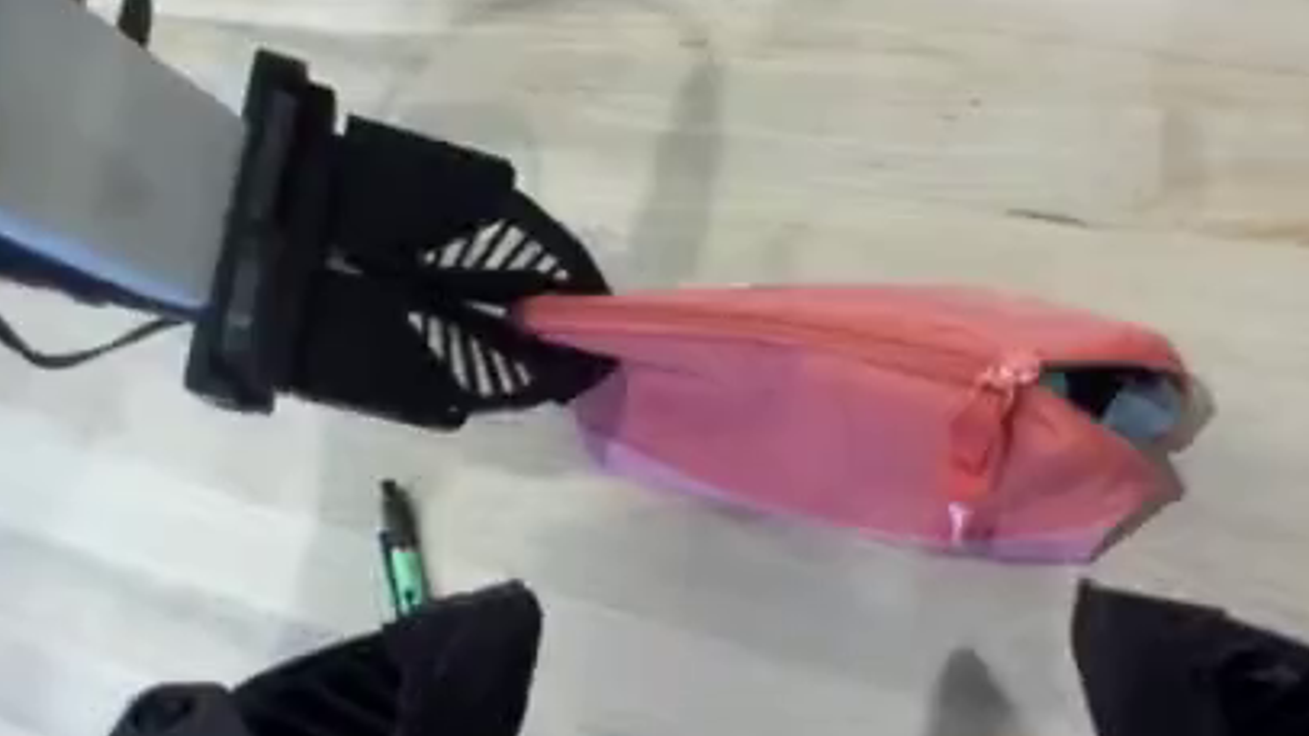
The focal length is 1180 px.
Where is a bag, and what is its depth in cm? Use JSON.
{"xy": [847, 412], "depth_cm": 36.8}
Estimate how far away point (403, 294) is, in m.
0.37
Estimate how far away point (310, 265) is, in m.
0.35
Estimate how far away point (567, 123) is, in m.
0.51
